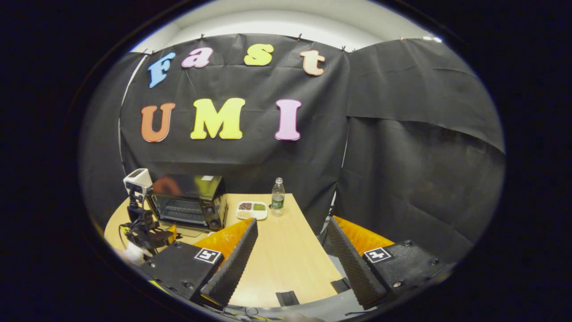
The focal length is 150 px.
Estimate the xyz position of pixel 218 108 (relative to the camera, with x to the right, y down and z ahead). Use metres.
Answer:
(-0.438, -0.394, 0.772)

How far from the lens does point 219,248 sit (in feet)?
0.269

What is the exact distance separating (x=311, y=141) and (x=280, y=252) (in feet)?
2.488

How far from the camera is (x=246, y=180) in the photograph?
90.6cm

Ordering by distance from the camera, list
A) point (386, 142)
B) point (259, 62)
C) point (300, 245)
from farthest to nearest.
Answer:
point (259, 62)
point (386, 142)
point (300, 245)

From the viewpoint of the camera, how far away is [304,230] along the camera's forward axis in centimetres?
57.3

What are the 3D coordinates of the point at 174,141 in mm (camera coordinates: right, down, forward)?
(-753, -166, 727)

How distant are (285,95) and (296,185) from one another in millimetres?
694

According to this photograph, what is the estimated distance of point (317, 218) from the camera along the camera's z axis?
113.4cm

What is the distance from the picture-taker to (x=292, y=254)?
431 mm

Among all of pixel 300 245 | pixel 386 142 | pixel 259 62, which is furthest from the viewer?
pixel 259 62

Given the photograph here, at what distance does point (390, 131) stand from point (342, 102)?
1.571 feet

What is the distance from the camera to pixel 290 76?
2.633 feet

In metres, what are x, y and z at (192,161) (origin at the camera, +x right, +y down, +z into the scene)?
(-0.626, -0.021, 0.801)

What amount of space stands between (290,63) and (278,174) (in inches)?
35.38

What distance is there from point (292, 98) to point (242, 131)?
0.394m

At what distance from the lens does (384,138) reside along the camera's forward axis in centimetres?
60.9

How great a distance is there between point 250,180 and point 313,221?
67.9 centimetres

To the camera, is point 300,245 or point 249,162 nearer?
point 300,245

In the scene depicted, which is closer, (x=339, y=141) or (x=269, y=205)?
(x=269, y=205)

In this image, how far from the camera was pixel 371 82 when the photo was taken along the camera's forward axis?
2.114 ft

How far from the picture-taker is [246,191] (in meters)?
0.914
